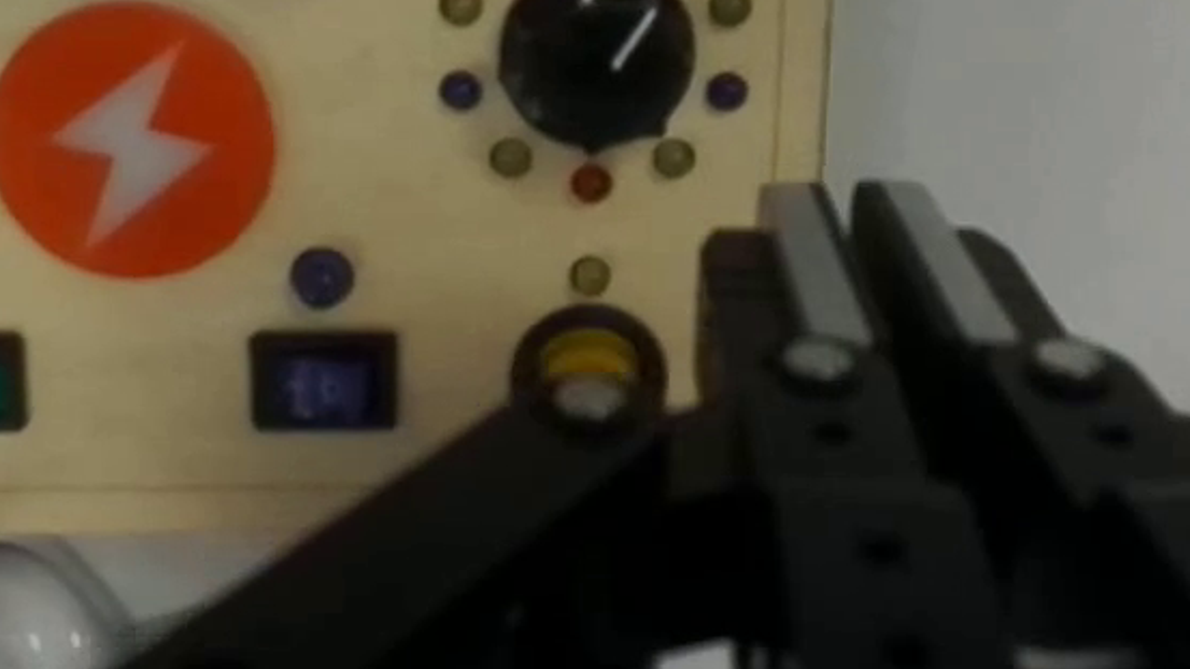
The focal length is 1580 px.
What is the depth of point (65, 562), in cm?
25.8
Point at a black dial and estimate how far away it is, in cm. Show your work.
Pixel: (599, 54)
Endpoints: (508, 16), (684, 86)
Size in pixels = sqrt((684 - 508)**2 + (86 - 16)**2) = 189 px
Physical size ~ 2.5 cm
Depth = focal length * physical size / size in pixels = 1580 * 2.5 / 189 = 20.9 cm
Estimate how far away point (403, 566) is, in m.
0.101
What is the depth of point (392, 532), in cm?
10.4
